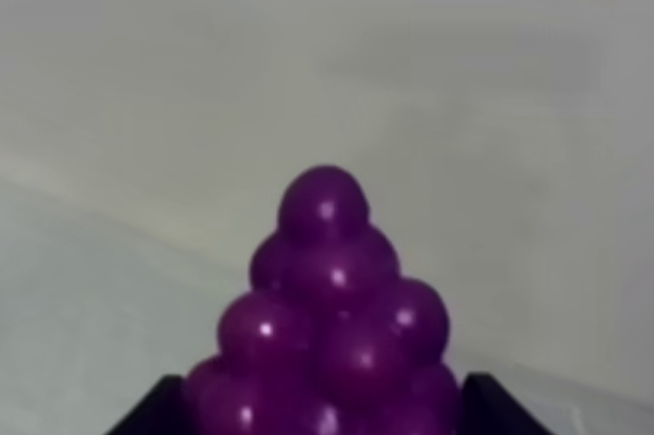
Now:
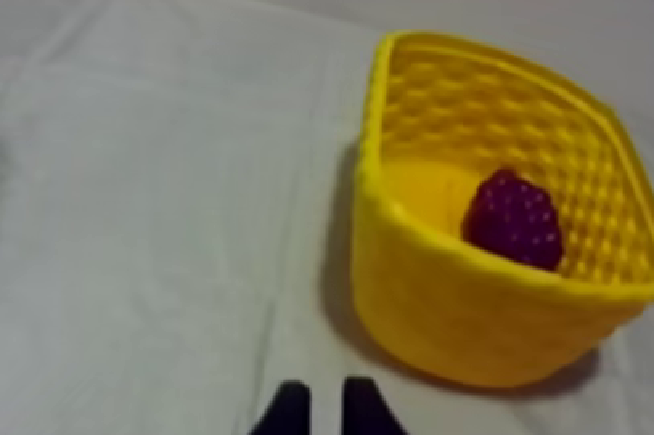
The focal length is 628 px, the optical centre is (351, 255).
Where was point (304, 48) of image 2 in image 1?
[67, 296]
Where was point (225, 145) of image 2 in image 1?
out of view
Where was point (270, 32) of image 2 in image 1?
[33, 265]
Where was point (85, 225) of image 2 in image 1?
out of view
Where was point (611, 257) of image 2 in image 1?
out of view
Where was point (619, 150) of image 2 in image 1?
out of view
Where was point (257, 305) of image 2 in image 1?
out of view
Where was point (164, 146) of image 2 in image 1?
out of view
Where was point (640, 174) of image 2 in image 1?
out of view
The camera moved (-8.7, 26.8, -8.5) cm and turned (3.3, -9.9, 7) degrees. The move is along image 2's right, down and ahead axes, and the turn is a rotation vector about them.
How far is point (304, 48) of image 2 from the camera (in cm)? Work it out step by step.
In image 1: (67, 296)
Lens distortion: too large to triangulate
Depth by eye ~ 55.0 cm
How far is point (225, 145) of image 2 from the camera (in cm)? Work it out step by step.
In image 1: out of view, so can't triangulate
Depth by eye ~ 43.2 cm
